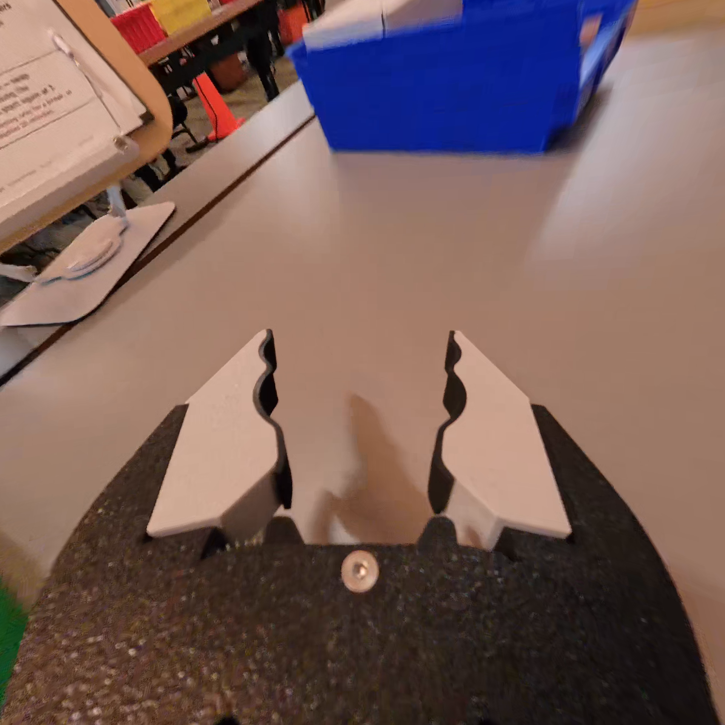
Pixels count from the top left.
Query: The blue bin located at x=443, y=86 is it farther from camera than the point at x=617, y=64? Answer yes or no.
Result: No
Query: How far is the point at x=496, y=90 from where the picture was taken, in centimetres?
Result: ~26.1 centimetres
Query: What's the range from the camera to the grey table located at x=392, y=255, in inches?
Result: ~10.5 inches
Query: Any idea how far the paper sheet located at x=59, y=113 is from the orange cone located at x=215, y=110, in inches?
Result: ~132.1 inches
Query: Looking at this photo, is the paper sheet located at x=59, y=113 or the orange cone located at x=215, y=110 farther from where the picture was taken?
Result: The orange cone
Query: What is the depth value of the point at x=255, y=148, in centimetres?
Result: ~48.9 centimetres
